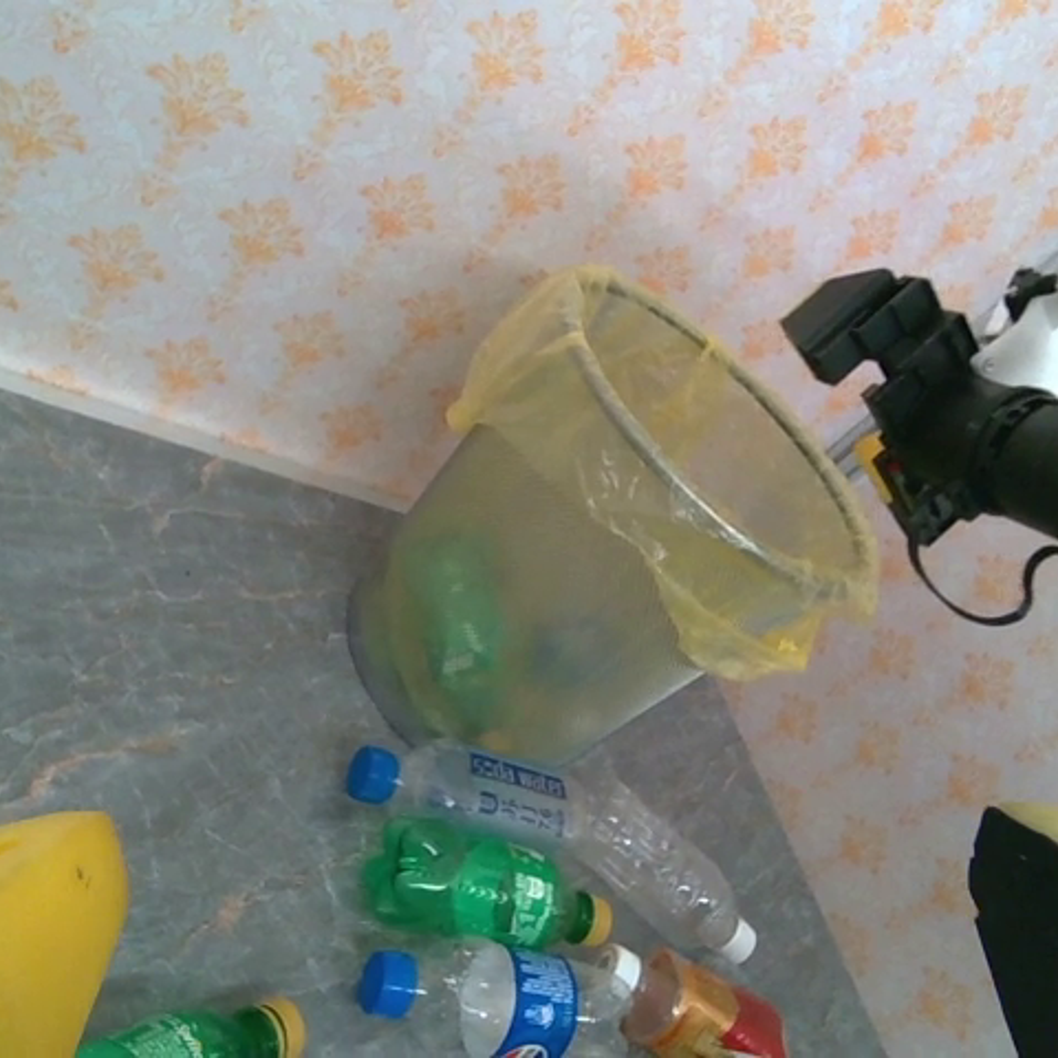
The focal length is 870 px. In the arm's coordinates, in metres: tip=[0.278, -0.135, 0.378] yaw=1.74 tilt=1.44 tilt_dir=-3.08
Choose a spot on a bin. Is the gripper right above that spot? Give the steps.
Bin: pixel (565, 596)
Where the gripper would land: below the image
Gap right in the image ≈ 0.161 m
Gap up in the image ≈ 0.326 m
Image right, in the arm's axes = (cos(yaw), sin(yaw)) = (cos(1.74), sin(1.74)) = (-0.168, 0.986)
Image up, in the arm's axes = (-sin(yaw), cos(yaw)) = (-0.986, -0.168)
Move = gap right × image right + gap up × image up = 0.161 × (-0.168, 0.986) + 0.326 × (-0.986, -0.168) = (-0.348, 0.104) m
Target = tip + move = (0.278, -0.135) + (-0.348, 0.104) = (-0.070, -0.031) m
Distance to move = √((-0.348)² + 0.104²) = 0.363 m
Lined up (within 0.02 m)? 0.363 ≥ 0.02, so no
